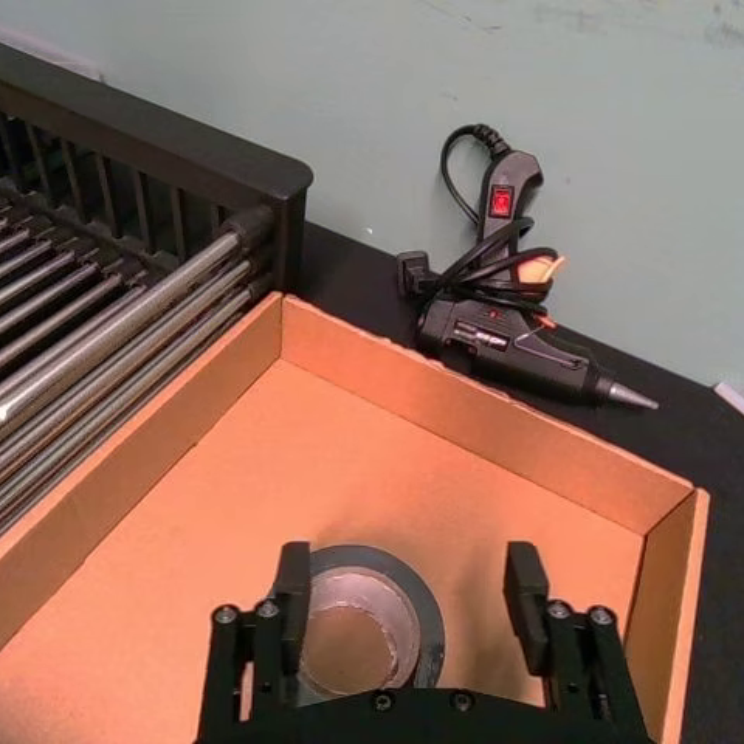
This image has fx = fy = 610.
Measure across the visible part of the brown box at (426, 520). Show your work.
True span ≈ 23.2 cm
Edge pixels: (22, 520), (706, 520)
Apparent span = 706 - 22 = 684 px
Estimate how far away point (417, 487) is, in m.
0.263
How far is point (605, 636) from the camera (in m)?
0.151
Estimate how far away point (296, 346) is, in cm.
29.3
